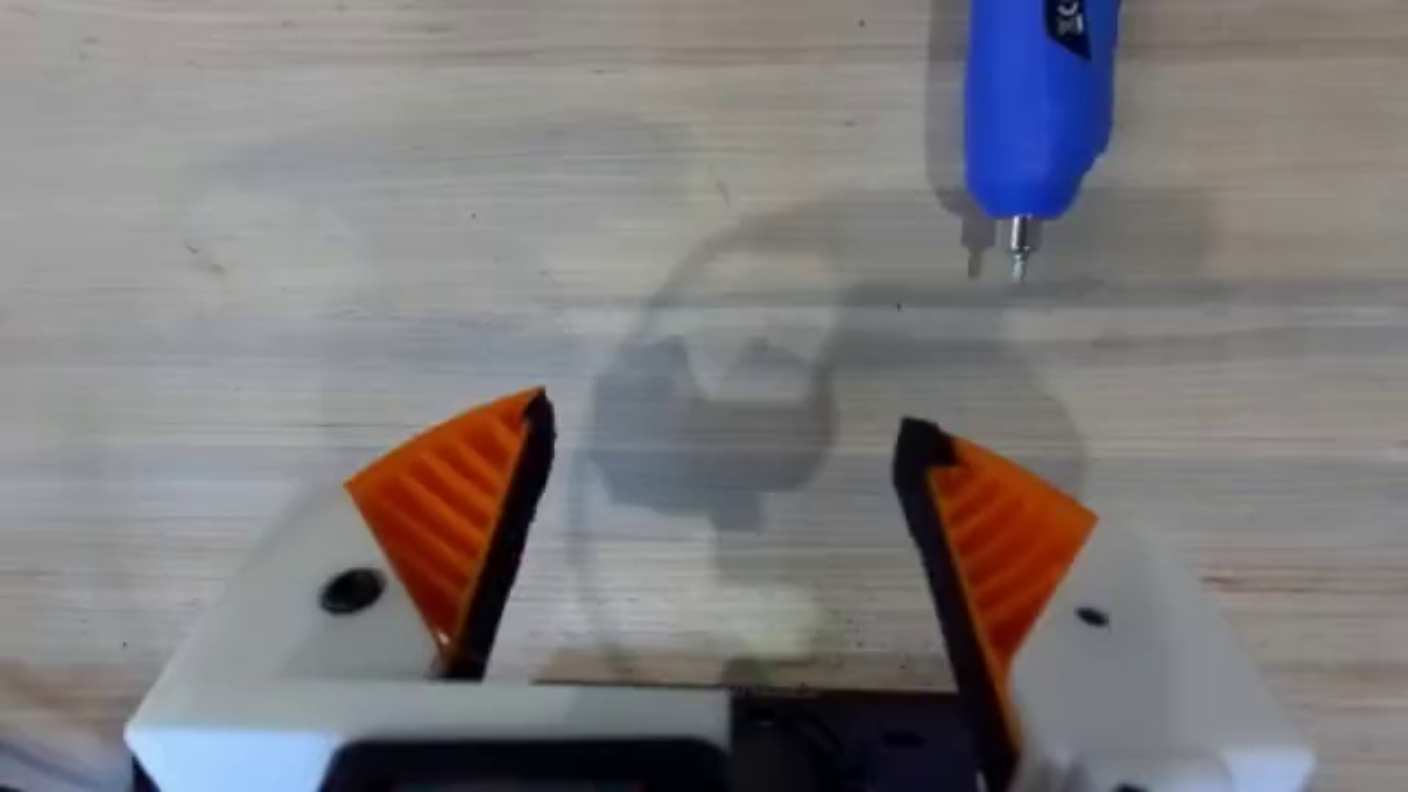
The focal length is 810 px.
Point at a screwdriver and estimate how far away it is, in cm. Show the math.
Position in the image: (1035, 100)
Endpoints: (964, 139), (1109, 139)
Span in the image = 1109 - 964 = 145 px
True span ~ 4.5 cm
Depth = focal length * true span / span in the image = 810 * 4.5 / 145 = 25.1 cm
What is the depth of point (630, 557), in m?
0.323
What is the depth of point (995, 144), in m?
0.258
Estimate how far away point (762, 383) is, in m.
0.310
